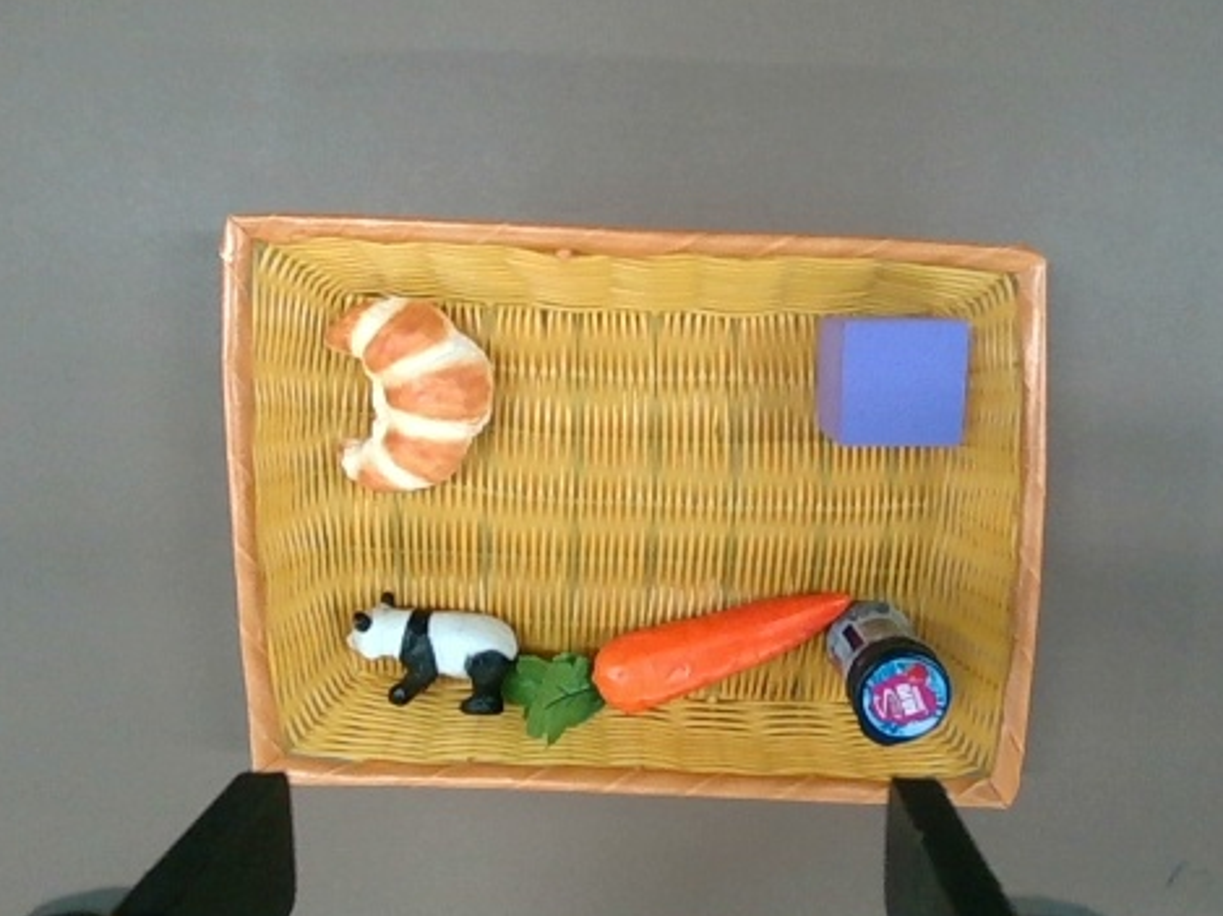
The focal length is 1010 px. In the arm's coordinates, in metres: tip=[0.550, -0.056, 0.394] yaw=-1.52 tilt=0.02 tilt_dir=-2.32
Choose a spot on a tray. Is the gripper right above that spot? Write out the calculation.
Tray: pixel (653, 476)
Where the gripper would land: (624, 495)
Error right in the image ≈ 0.016 m
Error up in the image ≈ 0.010 m
Image right, in the arm's axes = (cos(yaw), sin(yaw)) = (cos(-1.52), sin(-1.52)) = (0.051, -0.999)
Image up, in the arm's axes = (-sin(yaw), cos(yaw)) = (0.999, 0.051)
Move = error right * image right + error up * image up = 0.016 * (0.051, -0.999) + 0.010 * (0.999, 0.051) = (0.011, -0.015) m
Goal = tip + move = (0.550, -0.056) + (0.011, -0.015) = (0.561, -0.071) m
Length of the move = sqrt(0.011^2 + (-0.015)^2) = 0.019 m
Lined up (within 0.02 m)? 0.019 < 0.02, so yes
